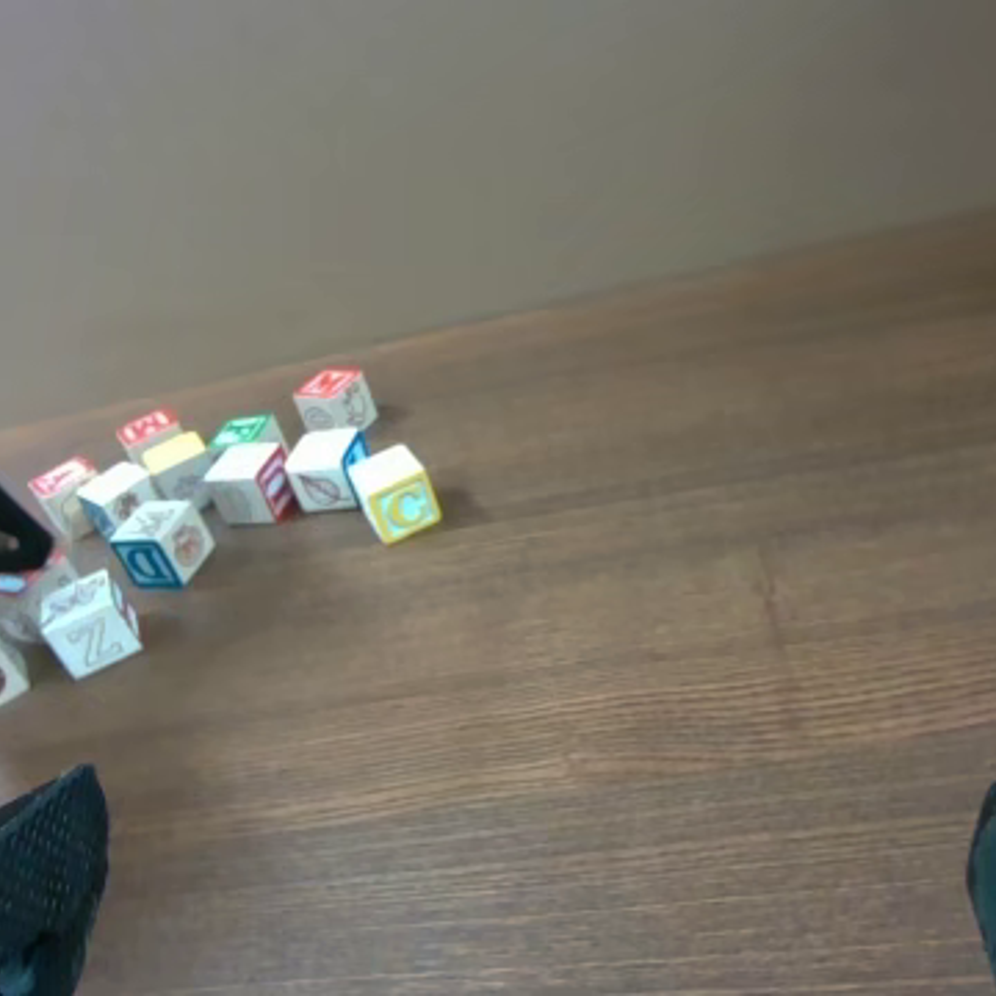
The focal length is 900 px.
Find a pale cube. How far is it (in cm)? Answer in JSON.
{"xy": [89, 623], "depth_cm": 37.3}
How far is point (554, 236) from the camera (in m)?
0.577
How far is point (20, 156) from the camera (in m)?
0.540
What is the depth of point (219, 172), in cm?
54.9
